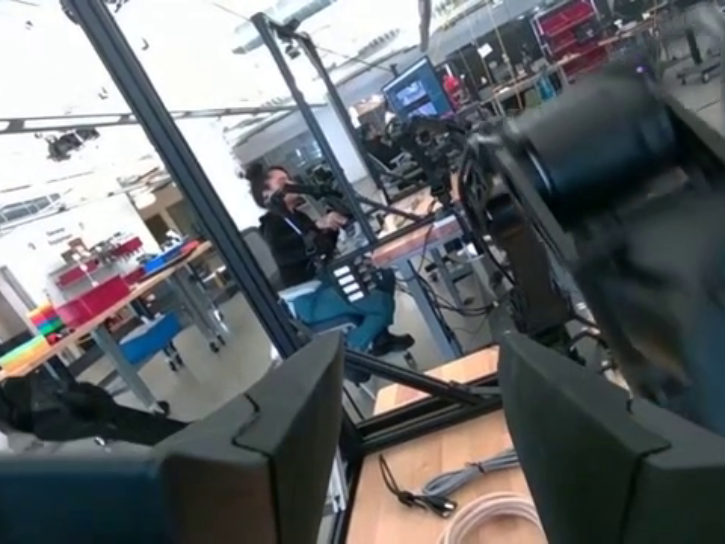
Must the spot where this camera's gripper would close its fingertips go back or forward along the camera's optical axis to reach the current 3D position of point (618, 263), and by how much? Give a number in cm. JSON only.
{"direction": "forward", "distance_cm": 7.6}

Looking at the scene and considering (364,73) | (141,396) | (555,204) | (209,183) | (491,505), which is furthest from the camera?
(364,73)

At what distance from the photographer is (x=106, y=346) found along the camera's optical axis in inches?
152.61

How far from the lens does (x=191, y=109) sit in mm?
4686

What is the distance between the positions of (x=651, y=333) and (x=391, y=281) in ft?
7.032

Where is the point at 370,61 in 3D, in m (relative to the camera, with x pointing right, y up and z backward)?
(0.083, 2.008, -4.658)

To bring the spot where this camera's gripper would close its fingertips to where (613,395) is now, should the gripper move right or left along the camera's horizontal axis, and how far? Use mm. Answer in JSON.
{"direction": "right", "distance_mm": 24}

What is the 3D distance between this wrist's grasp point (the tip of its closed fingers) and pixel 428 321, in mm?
2105

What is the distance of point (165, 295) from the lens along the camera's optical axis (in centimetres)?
494.2

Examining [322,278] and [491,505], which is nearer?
[491,505]

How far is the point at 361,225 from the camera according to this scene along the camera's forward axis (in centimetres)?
223.8

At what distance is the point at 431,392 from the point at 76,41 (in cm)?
388.2

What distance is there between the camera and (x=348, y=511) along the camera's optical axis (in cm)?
71.1

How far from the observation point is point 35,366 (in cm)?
332.2

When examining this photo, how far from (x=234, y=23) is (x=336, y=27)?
921 mm

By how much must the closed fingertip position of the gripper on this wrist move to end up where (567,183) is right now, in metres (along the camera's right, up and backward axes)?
(0.074, 0.056, -0.099)

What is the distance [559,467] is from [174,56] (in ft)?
16.667

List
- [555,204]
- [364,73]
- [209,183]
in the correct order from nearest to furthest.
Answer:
[555,204] < [209,183] < [364,73]

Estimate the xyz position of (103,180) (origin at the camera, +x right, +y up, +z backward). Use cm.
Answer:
(-258.5, 91.4, -497.3)

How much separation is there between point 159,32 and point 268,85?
3.491 ft

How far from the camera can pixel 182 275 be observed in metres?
4.999

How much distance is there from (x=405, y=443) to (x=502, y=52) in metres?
4.802

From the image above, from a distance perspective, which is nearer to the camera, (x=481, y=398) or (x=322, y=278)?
(x=481, y=398)

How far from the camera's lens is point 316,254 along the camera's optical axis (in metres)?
2.291

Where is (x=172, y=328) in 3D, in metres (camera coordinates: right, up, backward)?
(-1.824, -0.546, -4.798)

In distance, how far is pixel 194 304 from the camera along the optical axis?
5112 millimetres
